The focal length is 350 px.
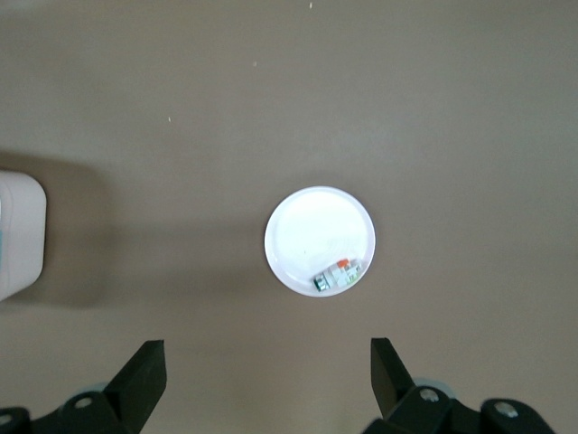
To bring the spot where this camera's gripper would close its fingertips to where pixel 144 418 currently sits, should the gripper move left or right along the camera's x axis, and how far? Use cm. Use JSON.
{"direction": "left", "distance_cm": 4.3}

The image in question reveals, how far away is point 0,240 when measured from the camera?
0.468 meters

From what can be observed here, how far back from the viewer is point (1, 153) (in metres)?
0.581

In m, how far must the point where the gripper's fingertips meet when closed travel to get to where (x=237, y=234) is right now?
0.442

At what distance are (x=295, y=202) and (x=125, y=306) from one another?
35.0 cm

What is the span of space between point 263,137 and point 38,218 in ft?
1.275

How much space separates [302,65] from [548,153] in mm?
438

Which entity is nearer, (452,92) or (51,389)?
(452,92)

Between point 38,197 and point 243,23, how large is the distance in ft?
1.431

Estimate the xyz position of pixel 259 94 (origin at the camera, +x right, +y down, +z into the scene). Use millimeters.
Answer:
(-51, -203, 572)

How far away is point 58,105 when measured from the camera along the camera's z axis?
0.572 meters

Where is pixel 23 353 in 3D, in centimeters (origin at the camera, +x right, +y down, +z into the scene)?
(-48.0, 24.1, 62.0)

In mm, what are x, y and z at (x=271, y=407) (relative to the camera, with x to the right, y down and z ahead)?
(-36, 344, 632)

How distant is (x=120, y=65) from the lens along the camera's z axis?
566 millimetres

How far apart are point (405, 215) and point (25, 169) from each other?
0.647 metres

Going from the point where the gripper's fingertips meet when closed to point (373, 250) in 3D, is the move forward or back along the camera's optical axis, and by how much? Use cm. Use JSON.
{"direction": "forward", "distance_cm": 42.3}

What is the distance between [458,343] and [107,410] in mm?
649

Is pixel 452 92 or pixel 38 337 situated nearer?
pixel 452 92

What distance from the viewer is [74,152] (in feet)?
1.907

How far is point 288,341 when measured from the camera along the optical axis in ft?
2.030

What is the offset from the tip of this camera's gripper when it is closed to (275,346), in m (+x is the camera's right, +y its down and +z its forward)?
(-0.016, 0.168, 0.456)

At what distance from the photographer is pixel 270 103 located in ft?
1.881

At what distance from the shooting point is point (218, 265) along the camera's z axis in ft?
1.979

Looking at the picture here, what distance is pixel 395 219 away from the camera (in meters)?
0.595
